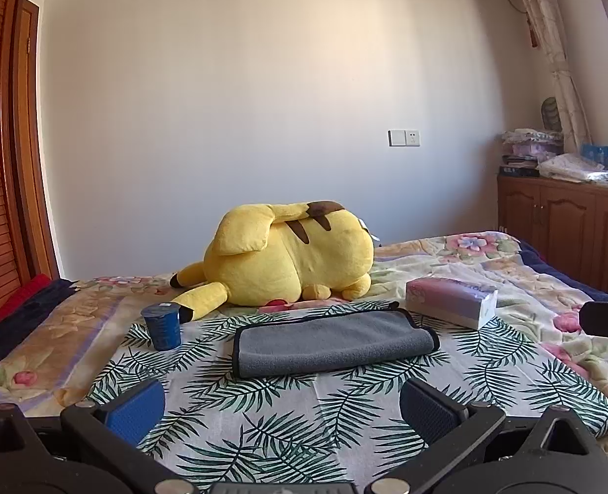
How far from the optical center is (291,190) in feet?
5.762

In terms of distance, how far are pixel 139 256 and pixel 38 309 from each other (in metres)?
1.096

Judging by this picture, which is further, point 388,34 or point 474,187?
point 474,187

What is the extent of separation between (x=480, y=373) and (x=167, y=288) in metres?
0.777

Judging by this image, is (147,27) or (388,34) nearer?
(147,27)

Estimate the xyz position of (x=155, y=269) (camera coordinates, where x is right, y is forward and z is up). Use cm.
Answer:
(-75.4, 175.5, -10.0)

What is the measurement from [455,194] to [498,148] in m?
0.402

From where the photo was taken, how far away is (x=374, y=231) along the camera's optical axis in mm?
1842

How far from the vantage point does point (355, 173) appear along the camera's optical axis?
177.4 centimetres

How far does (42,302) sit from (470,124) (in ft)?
6.647

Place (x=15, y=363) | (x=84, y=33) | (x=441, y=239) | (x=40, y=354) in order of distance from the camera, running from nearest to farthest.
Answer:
(x=15, y=363) < (x=40, y=354) < (x=441, y=239) < (x=84, y=33)

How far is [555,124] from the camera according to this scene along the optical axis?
1645 millimetres

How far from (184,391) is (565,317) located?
0.698 meters

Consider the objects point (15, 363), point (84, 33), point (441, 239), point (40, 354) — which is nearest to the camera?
point (15, 363)

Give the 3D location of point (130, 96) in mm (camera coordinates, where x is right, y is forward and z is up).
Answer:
(-835, 1563, 773)

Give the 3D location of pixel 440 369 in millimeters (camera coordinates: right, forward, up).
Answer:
(181, 438, -156)

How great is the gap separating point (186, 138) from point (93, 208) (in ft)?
1.942

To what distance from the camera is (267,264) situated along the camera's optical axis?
747mm

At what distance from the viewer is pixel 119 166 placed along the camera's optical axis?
1.624m

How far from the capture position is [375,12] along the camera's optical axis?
1.618m

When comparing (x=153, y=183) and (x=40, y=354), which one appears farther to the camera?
(x=153, y=183)

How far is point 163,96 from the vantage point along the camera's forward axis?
5.206ft

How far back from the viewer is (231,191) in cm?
172.5
